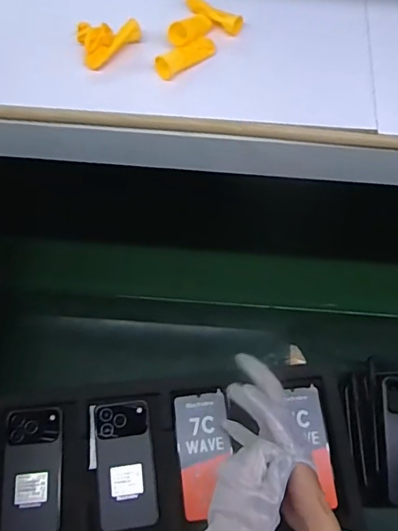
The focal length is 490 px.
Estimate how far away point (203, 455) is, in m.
0.66
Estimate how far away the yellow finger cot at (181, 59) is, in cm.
43.7
